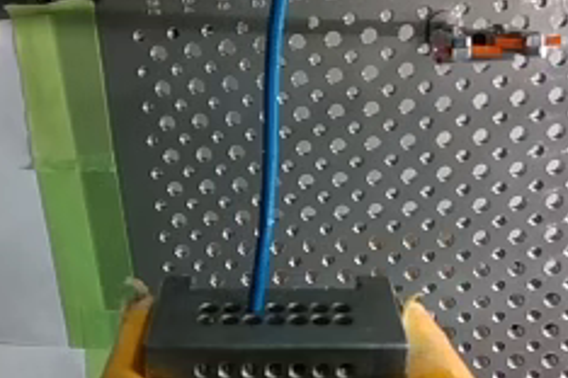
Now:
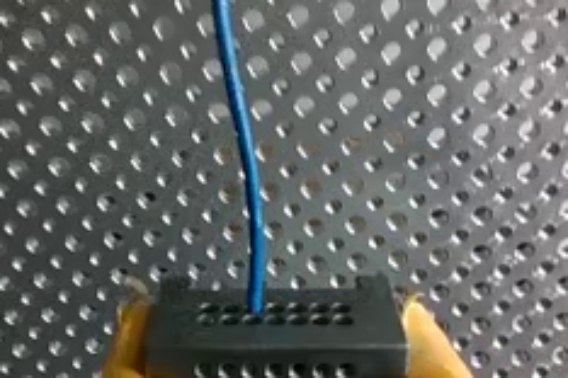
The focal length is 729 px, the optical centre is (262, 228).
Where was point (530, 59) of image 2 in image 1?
out of view
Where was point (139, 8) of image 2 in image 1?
[325, 195]
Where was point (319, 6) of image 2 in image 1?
[462, 198]
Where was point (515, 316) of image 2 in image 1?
out of view
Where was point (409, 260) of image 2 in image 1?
out of view
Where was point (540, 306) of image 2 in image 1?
out of view
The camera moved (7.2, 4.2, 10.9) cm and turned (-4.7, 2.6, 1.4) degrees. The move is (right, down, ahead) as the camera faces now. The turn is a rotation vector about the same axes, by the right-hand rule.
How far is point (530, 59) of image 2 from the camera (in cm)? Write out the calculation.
In image 1: out of view, so can't triangulate
Depth by eye ≈ 32.2 cm
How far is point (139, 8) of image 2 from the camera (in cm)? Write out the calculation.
In image 1: (325, 195)
Lens distortion: small
Without the rotation = (325, 195) rotated by (4.7, -2.6, -1.4) degrees = (291, 134)
Disparity in x = 291 − 139 = 152 px
Pixels from centre = 291 − 262 = 29 px
Depth = (focal length × move right − pixels from centre × move ahead) ÷ disparity = (729 × 7.2 − 29 × 10.9) ÷ 152 = (5248.8 − 316.1) ÷ 152 = 4932.7 ÷ 152 = 32.5 cm
